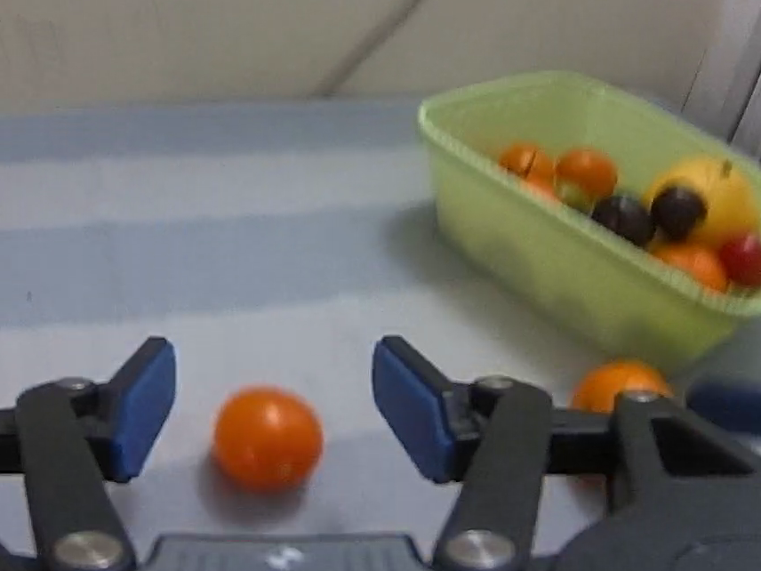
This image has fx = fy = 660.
The width across the red tomato located at (x=269, y=431) works out to 0.029 meters.
The z-distance from the camera to the green basket is 0.220 meters.
The red tomato located at (x=269, y=431) has a depth from the camera of 0.163 meters.
The 3D distance between the red tomato located at (x=269, y=431) and the green basket located at (x=601, y=286) comes to 0.135 meters.
